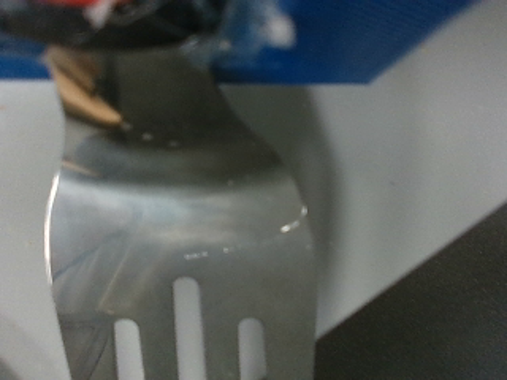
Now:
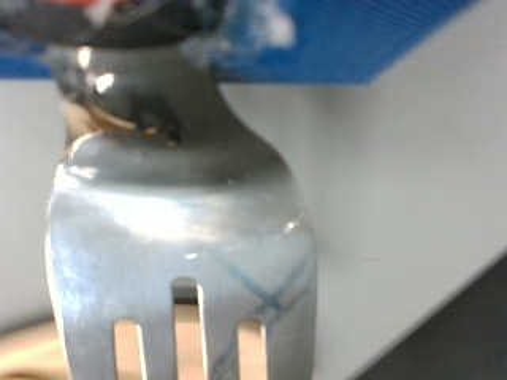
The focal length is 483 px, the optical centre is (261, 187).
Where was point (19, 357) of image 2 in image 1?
out of view
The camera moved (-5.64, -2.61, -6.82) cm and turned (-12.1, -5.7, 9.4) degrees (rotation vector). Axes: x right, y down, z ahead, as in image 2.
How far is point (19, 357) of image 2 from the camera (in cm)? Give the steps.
Match in image 1: out of view, so can't triangulate
Estimated depth ≈ 17.3 cm
